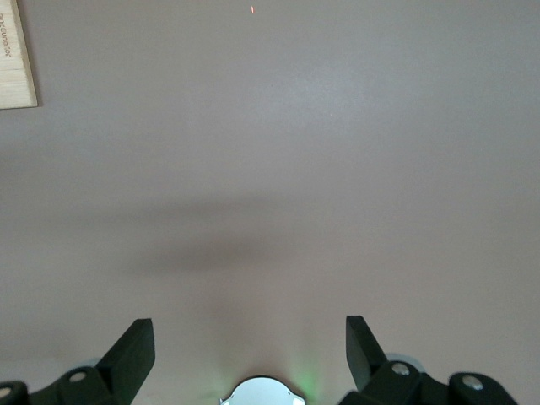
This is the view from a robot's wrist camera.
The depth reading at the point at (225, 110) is 61 centimetres.
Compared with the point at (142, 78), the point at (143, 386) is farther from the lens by 13 centimetres.
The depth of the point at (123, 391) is 12 centimetres.
